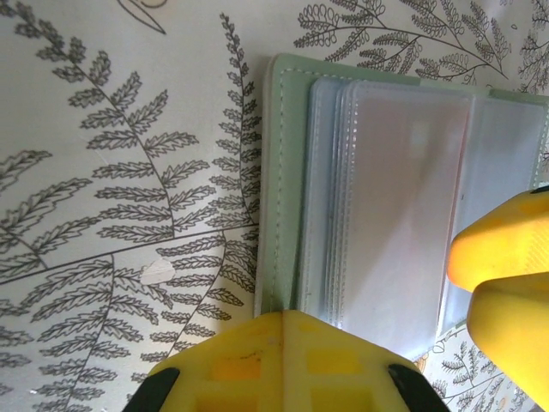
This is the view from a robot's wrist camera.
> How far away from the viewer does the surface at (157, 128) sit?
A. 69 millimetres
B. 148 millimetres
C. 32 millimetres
A
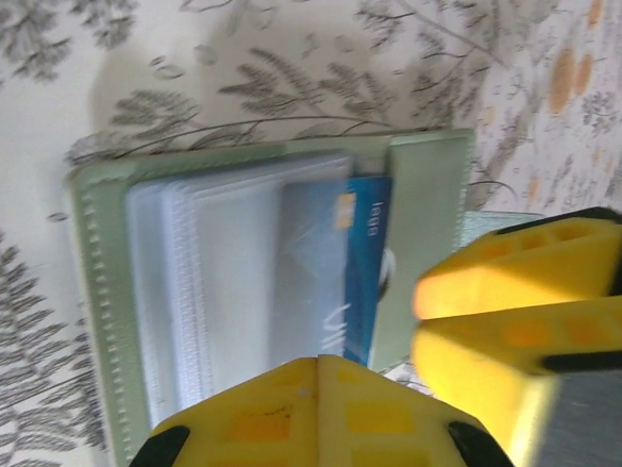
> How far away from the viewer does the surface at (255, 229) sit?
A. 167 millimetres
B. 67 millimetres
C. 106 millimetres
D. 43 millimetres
C
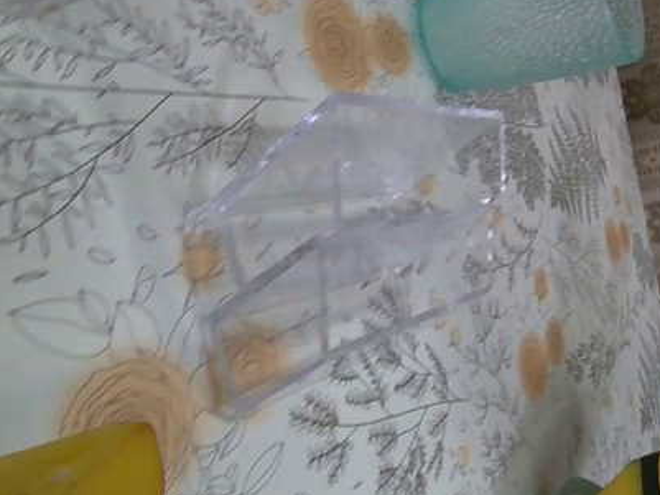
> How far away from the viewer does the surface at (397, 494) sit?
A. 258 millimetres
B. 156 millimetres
A
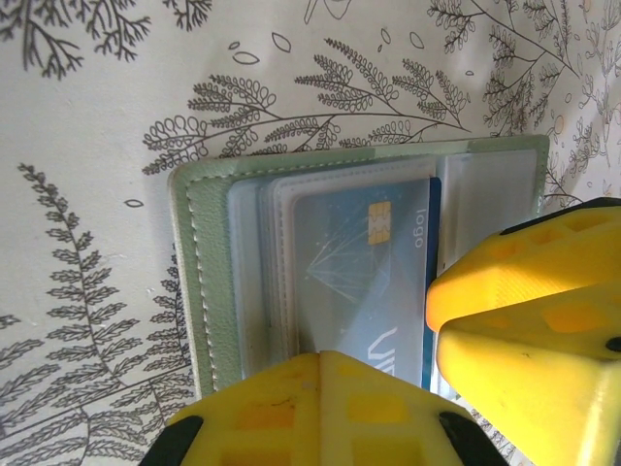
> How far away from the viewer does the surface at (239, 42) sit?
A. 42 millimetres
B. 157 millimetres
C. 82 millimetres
C
